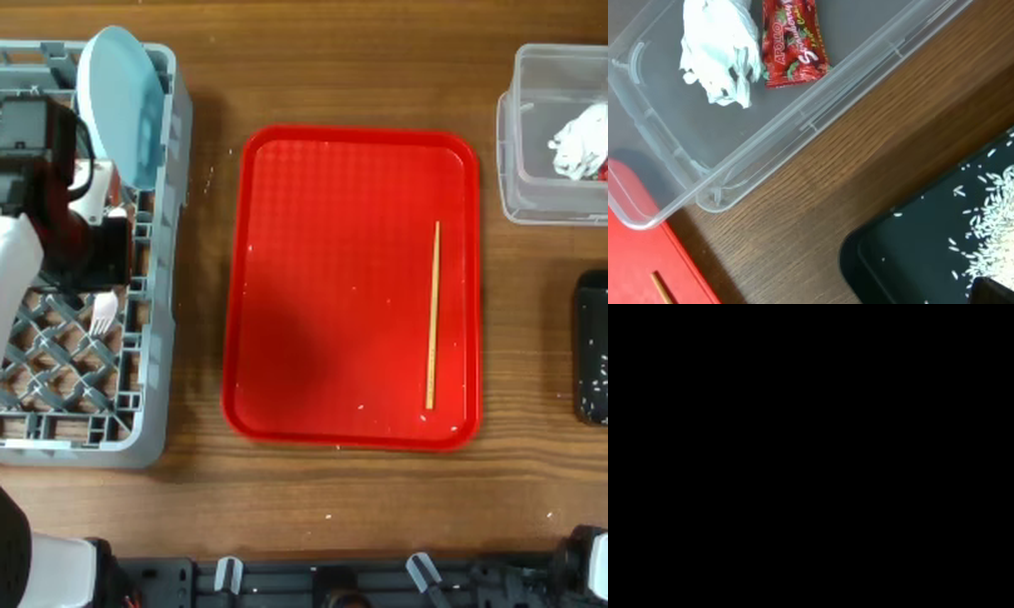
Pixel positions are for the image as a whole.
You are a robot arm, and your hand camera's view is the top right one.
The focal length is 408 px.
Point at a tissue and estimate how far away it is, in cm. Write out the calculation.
Pixel: (718, 41)
Opposite edges: (682, 36), (757, 40)
Apparent size = √((757 − 682)² + (40 − 36)²) = 75 px
True size ≈ 6.2 cm
Depth = focal length × true size ÷ apparent size = 408 × 6.2 ÷ 75 = 33.7 cm
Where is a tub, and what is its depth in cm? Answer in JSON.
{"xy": [613, 160], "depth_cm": 28.6}
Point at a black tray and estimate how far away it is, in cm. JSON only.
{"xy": [913, 299], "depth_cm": 30.2}
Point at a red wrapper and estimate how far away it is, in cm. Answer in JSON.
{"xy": [787, 10], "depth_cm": 31.3}
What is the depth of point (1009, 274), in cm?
28.1
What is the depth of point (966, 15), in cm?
29.4
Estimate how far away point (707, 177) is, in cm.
24.6
